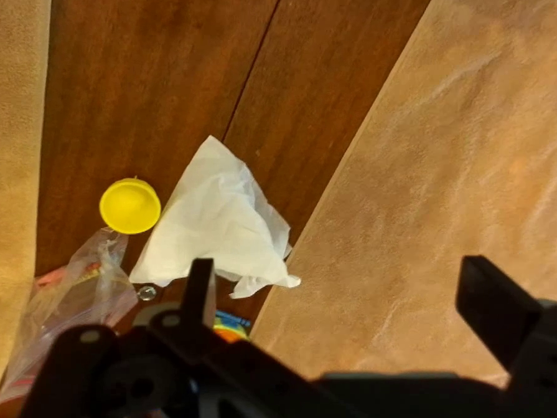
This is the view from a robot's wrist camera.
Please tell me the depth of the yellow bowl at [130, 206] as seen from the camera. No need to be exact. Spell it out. eighteen inches
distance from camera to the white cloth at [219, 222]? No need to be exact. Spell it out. twenty inches
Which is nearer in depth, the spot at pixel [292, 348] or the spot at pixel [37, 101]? the spot at pixel [37, 101]
